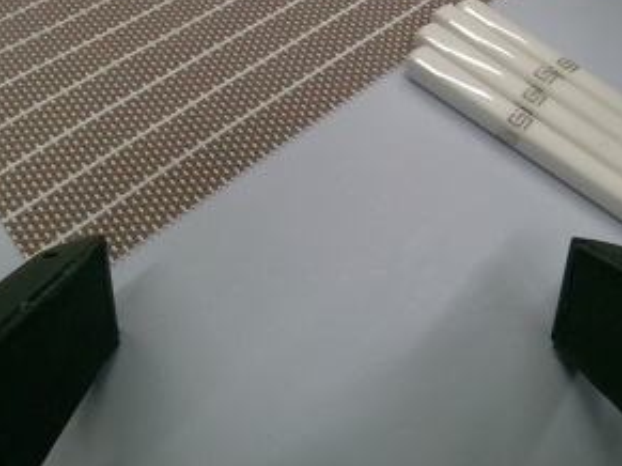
Q: Give me the depth of the spot at <174, 178>. Reply in plain English.
A: Estimated at 11.1 centimetres.
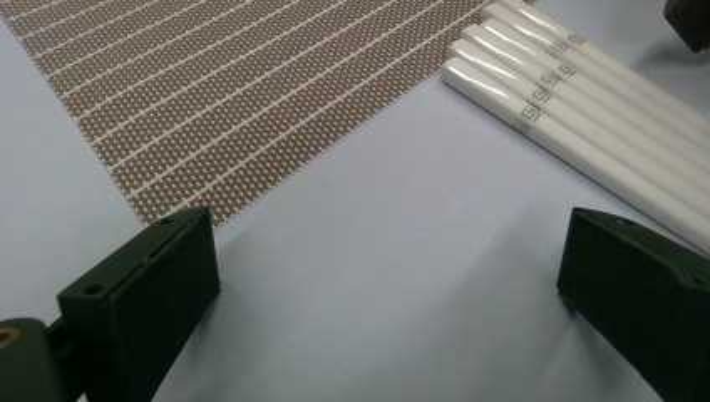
Q: Give me the depth of the spot at <473, 71>. Reply in plain English.
A: Estimated at 12.1 centimetres.
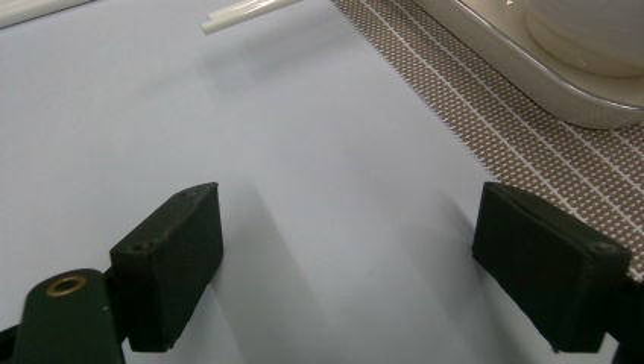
Q: Give me the depth of the spot at <274, 348>. Reply in plain English.
A: Estimated at 8.9 centimetres.
